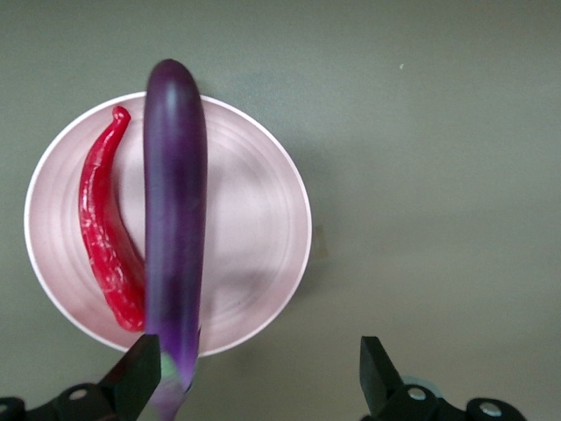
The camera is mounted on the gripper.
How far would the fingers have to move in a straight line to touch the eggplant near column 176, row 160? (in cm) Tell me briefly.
Estimated at 11.0 cm.
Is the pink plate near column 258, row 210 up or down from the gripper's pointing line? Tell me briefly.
It's up.
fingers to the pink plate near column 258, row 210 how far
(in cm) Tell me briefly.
Around 11.8 cm to the pink plate.
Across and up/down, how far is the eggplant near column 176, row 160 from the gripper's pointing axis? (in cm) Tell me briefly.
The gripper should go 5.1 cm left and 9.0 cm up.
